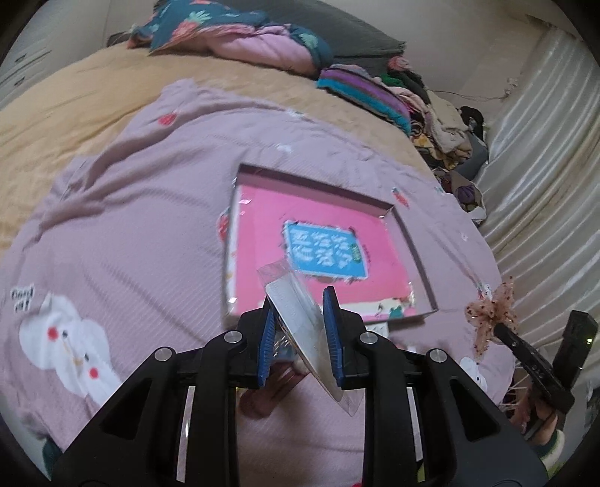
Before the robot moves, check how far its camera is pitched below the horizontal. around 47°
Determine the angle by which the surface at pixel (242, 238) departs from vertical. around 88°
